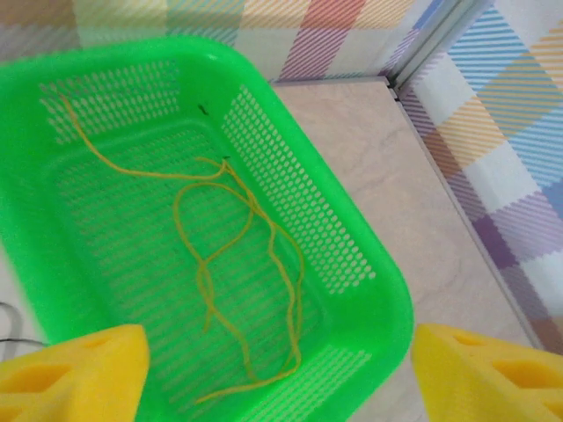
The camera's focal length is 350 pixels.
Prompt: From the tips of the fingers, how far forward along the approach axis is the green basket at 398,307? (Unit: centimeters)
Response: 17.0

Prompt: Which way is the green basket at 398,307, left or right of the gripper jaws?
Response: right

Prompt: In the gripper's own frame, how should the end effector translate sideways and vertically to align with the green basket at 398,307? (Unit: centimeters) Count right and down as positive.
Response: (10.8, 13.8)

